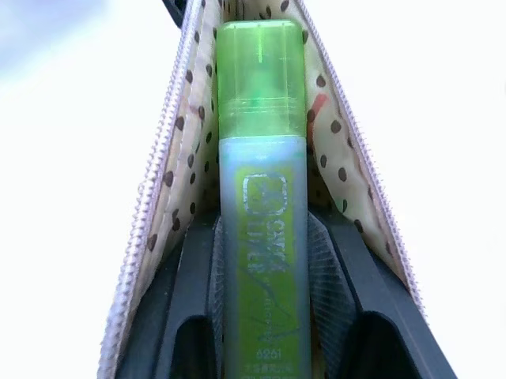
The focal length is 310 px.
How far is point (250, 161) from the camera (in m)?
0.079
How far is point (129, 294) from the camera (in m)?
0.057
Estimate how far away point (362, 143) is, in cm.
7.3
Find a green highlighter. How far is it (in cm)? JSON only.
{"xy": [261, 53], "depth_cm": 8.1}
